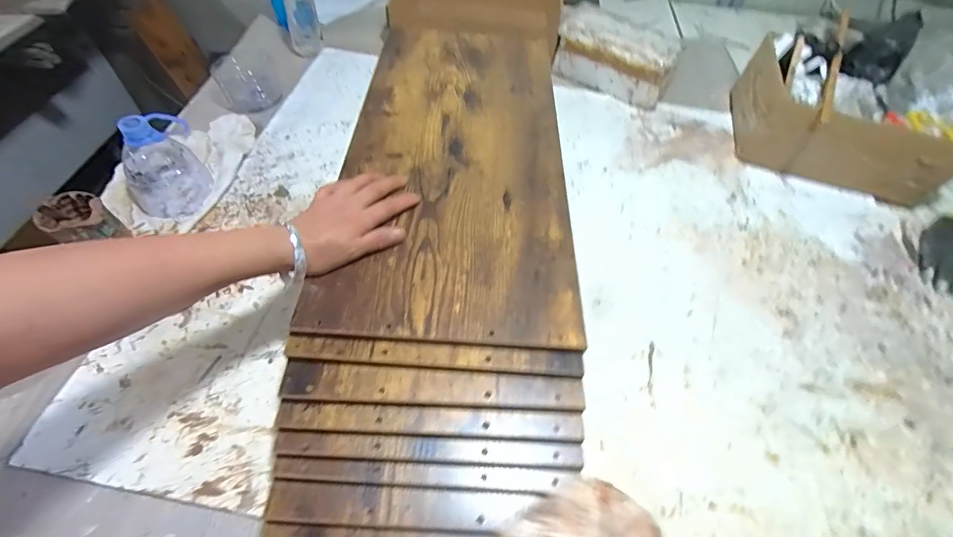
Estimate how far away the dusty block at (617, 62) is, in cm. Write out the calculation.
Edge pixels: (558, 33), (670, 78)
Actual span: about 24.4 cm
Span in pixels = sqrt((670 - 558)^2 + (78 - 33)^2) = 121 px
Focal length: about 420 px
Distance from the camera = focal length * actual span / span in pixels = 420 * 24.4 / 121 = 84.7 cm
